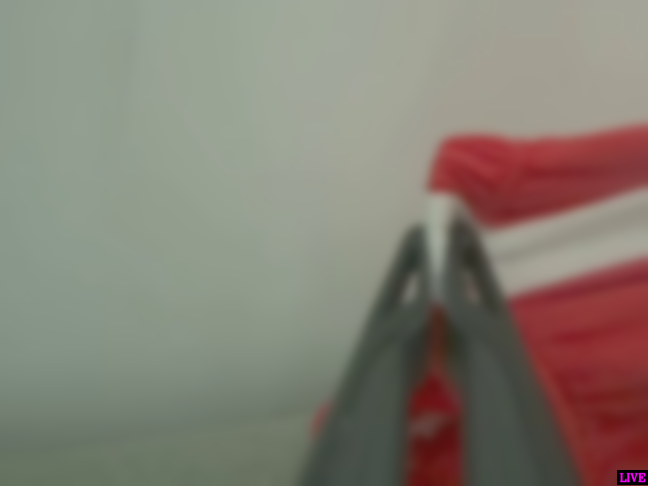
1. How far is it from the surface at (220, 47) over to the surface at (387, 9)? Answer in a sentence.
I'd say 9.5 cm.
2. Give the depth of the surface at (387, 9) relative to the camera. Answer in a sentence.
I'd estimate 27.5 cm.
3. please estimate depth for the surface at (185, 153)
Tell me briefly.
30.5 cm or so.
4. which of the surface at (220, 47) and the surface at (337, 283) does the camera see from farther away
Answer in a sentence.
The surface at (337, 283) sits farther back.
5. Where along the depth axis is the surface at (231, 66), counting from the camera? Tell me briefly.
About 28.5 cm.
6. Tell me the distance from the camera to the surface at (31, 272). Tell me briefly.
33.5 cm.
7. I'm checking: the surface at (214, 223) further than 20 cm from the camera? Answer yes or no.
yes
